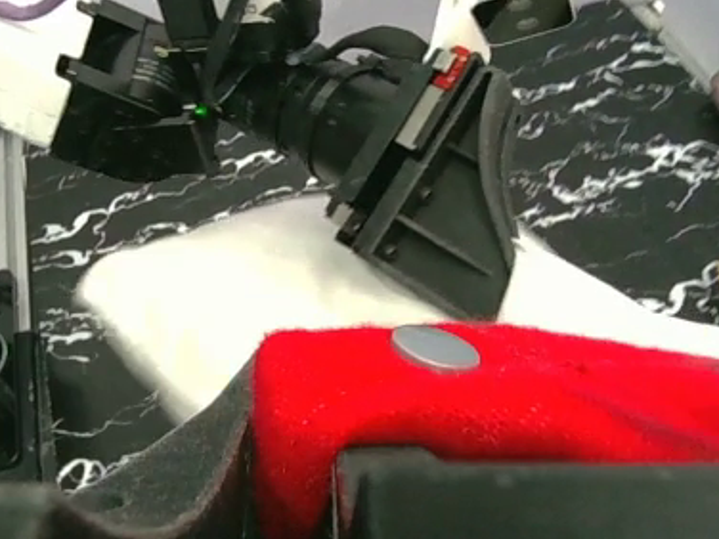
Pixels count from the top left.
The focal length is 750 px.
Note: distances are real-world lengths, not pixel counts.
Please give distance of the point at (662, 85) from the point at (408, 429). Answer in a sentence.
The distance from the point at (662, 85) to the point at (408, 429) is 80.3 centimeters.
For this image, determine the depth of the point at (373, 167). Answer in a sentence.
Relative to the camera, the point at (373, 167) sits at a depth of 32.3 centimeters.
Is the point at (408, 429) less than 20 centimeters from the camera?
yes
